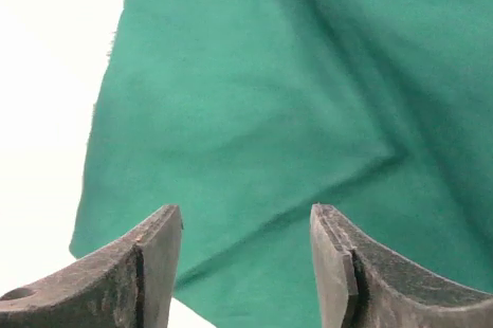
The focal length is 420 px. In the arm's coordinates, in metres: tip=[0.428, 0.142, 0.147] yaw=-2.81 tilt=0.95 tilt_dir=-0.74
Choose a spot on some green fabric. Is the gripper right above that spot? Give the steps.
Green fabric: at (385, 62)
Where the gripper would land: (333, 184)
Error right in the image ≈ 0.013 m
Error up in the image ≈ 0.065 m
Image right, in the arm's axes = (cos(yaw), sin(yaw)) = (cos(-2.81), sin(-2.81)) = (-0.946, -0.326)
Image up, in the arm's axes = (-sin(yaw), cos(yaw)) = (0.326, -0.946)
Move = error right × image right + error up × image up = 0.013 × (-0.946, -0.326) + 0.065 × (0.326, -0.946) = (0.009, -0.066) m
New position = tip + move = (0.428, 0.142) + (0.009, -0.066) = (0.437, 0.076) m
Distance to move = √(0.009² + (-0.066)²) = 0.067 m
Lined up (within 0.02 m)? 0.067 ≥ 0.02, so no
